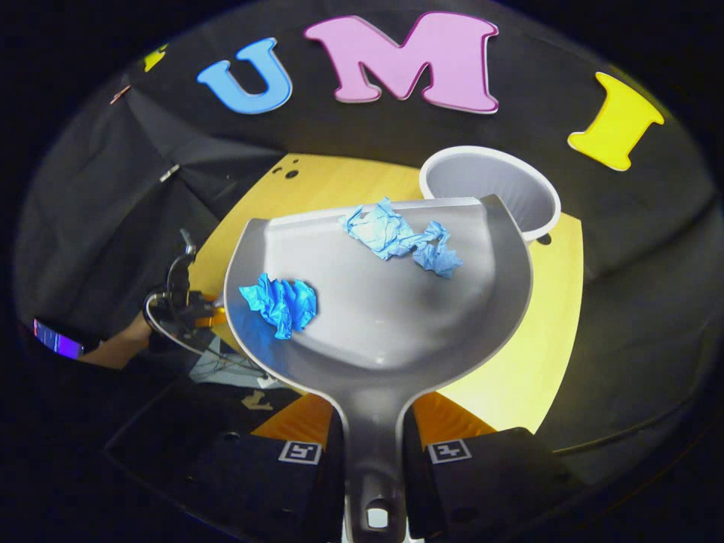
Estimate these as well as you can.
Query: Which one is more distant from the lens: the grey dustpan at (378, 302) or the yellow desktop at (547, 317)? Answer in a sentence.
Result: My answer is the yellow desktop.
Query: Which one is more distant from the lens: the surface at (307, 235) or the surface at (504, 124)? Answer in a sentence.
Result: My answer is the surface at (504, 124).
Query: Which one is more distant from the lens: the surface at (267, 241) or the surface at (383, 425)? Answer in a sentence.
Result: My answer is the surface at (267, 241).
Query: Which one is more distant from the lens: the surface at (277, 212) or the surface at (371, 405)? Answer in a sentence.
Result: My answer is the surface at (277, 212).
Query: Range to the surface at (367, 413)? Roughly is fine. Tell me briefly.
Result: Maybe 10 centimeters.
